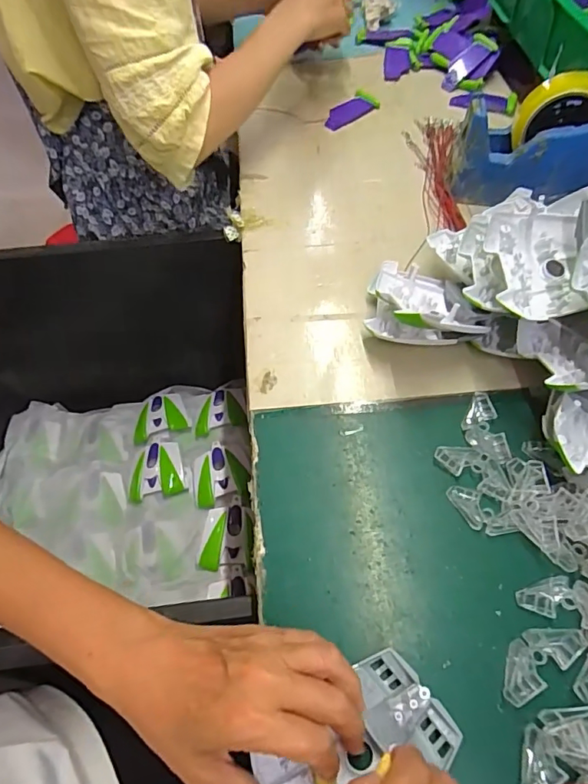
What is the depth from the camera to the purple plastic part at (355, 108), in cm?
69.4
